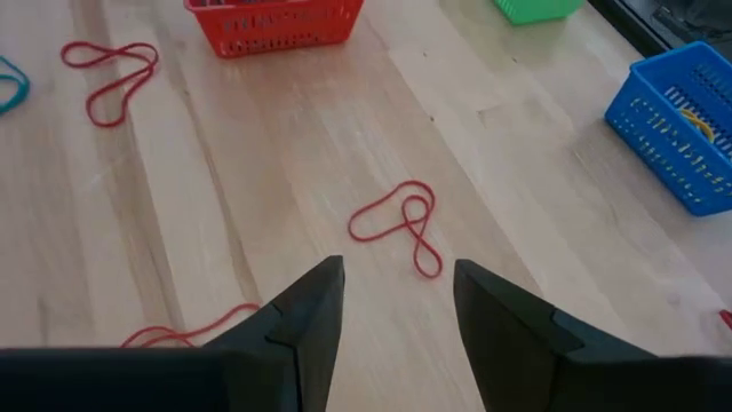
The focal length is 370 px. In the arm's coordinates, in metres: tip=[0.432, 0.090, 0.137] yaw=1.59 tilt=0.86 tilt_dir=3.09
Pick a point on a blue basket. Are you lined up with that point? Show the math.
Blue basket: at (679, 80)
Going straight down, the gripper lands at: (366, 344)
Gap right in the image ≈ 0.321 m
Gap up in the image ≈ 0.259 m
Image right, in the arm's axes = (cos(yaw), sin(yaw)) = (cos(1.59), sin(1.59)) = (-0.019, 1.000)
Image up, in the arm's axes = (-sin(yaw), cos(yaw)) = (-1.000, -0.019)
Move = gap right × image right + gap up × image up = 0.321 × (-0.019, 1.000) + 0.259 × (-1.000, -0.019) = (-0.265, 0.316) m
New position = tip + move = (0.432, 0.090) + (-0.265, 0.316) = (0.167, 0.406) m
Distance to move = √((-0.265)² + 0.316²) = 0.412 m
Lined up (within 0.02 m)? 0.412 ≥ 0.02, so no
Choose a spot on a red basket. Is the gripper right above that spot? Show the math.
Red basket: at (249, 26)
Going straight down, the gripper lands at: (366, 344)
Gap right in the image ≈ -0.101 m
Gap up in the image ≈ 0.241 m
Image right, in the arm's axes = (cos(yaw), sin(yaw)) = (cos(1.59), sin(1.59)) = (-0.019, 1.000)
Image up, in the arm's axes = (-sin(yaw), cos(yaw)) = (-1.000, -0.019)
Move = gap right × image right + gap up × image up = -0.101 × (-0.019, 1.000) + 0.241 × (-1.000, -0.019) = (-0.239, -0.106) m
New position = tip + move = (0.432, 0.090) + (-0.239, -0.106) = (0.193, -0.016) m
Distance to move = √((-0.239)² + (-0.106)²) = 0.261 m
Lined up (within 0.02 m)? 0.261 ≥ 0.02, so no
